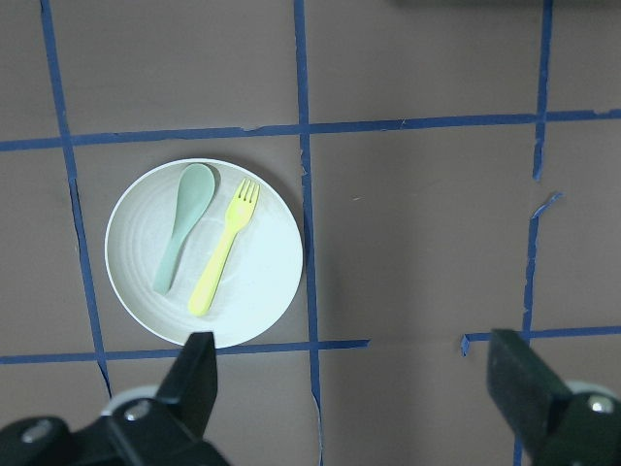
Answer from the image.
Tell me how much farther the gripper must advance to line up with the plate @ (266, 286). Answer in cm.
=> Roughly 31.6 centimeters.
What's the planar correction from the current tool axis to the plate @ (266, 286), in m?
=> It's 0.075 meters left and 0.088 meters down in the gripper's frame.
